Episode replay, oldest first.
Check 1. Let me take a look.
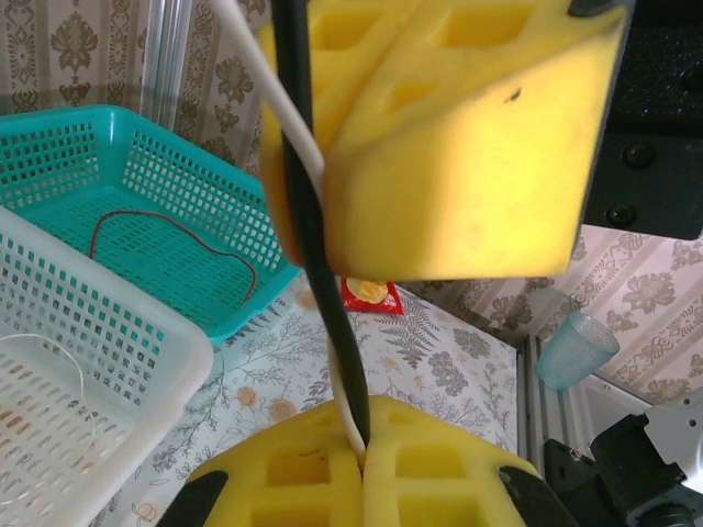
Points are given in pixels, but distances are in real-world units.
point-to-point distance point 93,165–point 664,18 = 62.9 centimeters
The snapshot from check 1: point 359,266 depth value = 4.8 centimeters
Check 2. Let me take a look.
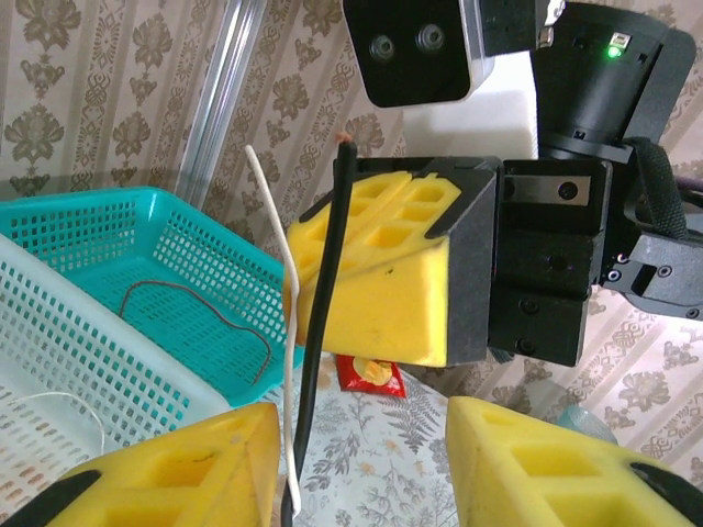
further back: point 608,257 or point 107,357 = Point 107,357
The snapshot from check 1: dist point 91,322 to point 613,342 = 62.8 centimeters
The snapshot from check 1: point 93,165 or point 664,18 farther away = Point 93,165
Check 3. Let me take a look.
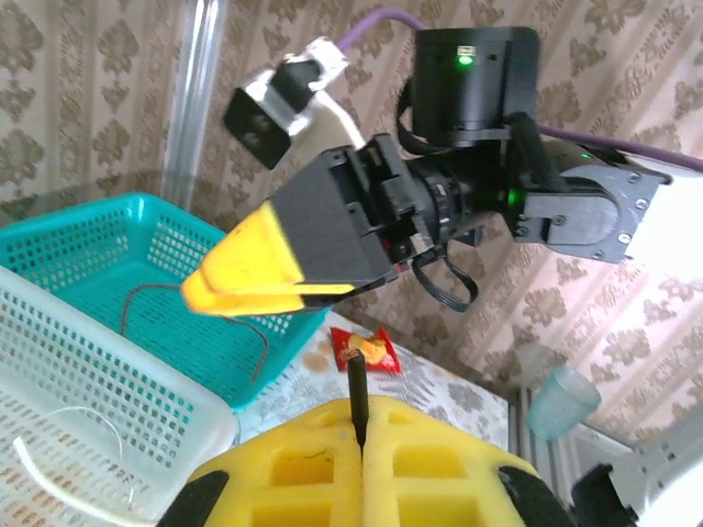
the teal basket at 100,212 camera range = 58.1 centimeters
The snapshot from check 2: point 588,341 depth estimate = 64.6 centimeters
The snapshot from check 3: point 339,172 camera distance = 19.2 centimeters
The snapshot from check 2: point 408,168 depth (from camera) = 15.5 centimeters
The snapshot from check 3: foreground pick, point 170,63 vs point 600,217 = Point 600,217
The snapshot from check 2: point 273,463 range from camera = 8.5 centimeters
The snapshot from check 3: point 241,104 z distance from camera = 22.4 centimeters
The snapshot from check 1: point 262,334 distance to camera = 49.3 centimeters
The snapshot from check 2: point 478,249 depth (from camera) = 11.8 centimeters
